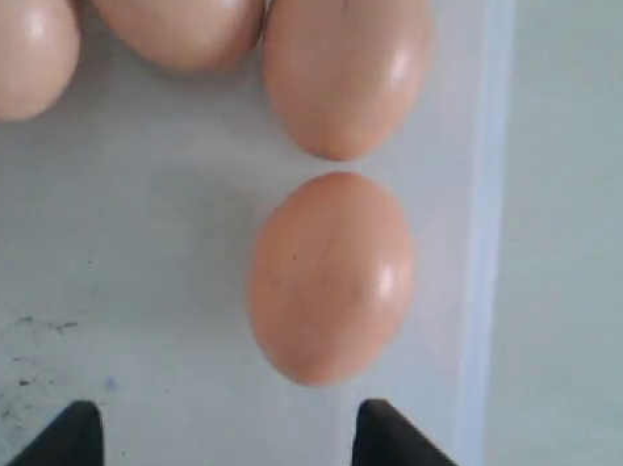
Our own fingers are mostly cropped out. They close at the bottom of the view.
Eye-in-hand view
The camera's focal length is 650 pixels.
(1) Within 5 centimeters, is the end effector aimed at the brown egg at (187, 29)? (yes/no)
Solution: no
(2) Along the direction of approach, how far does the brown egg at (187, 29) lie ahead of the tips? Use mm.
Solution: 59 millimeters
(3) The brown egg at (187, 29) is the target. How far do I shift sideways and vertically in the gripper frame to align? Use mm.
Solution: left 9 millimeters, then up 72 millimeters
